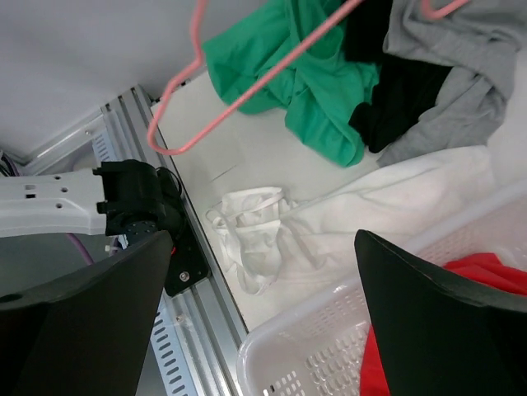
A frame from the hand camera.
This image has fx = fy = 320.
[INFO] the gray garment at x=478, y=40 left or right of hand: right
[INFO] the red garment at x=483, y=268 offset left or right of the jaws: right: 22.9 cm
[INFO] L/R offset from the gripper to the white basket at x=305, y=352: right: 4.9 cm
[INFO] fingertip-to-white cloth at x=286, y=249 distance: 26.4 cm
